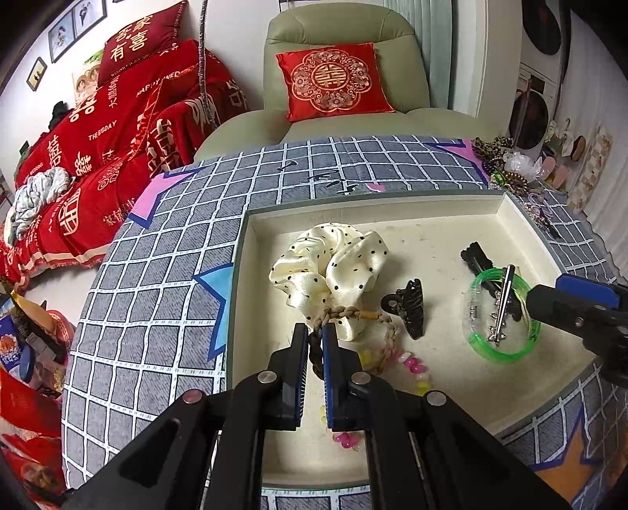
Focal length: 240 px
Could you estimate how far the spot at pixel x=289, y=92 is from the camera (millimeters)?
764

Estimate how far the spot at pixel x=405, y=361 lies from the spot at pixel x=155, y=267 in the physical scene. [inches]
10.2

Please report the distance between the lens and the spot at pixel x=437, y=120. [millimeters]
681

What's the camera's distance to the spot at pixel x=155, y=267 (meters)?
0.226

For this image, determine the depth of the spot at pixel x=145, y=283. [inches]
8.4

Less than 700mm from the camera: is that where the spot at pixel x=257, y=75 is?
no

